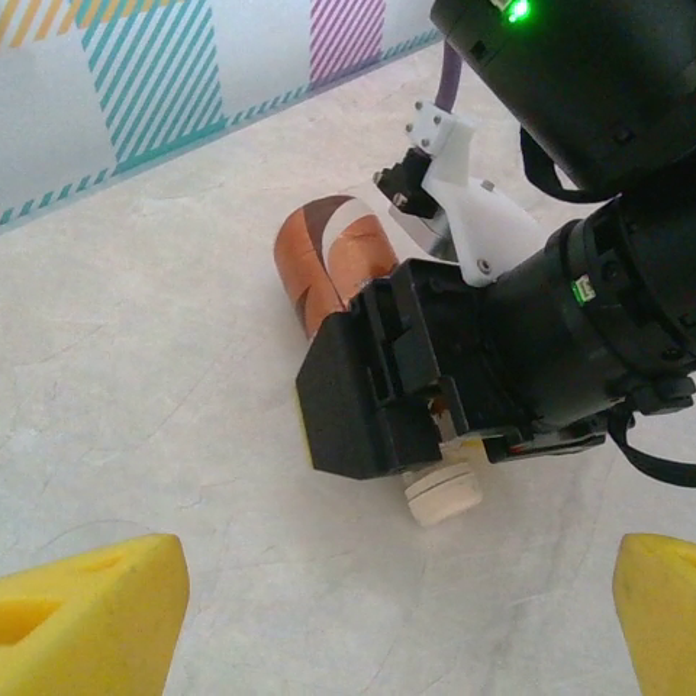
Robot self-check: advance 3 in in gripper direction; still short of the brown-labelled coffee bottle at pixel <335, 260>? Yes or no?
yes

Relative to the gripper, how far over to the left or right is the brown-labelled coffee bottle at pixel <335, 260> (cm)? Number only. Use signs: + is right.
-2.9

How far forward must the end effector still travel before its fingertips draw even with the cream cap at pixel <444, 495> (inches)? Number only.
4.8

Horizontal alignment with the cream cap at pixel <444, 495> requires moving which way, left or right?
right

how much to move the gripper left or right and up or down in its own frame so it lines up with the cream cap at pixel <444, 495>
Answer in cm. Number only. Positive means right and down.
2.0, 8.9

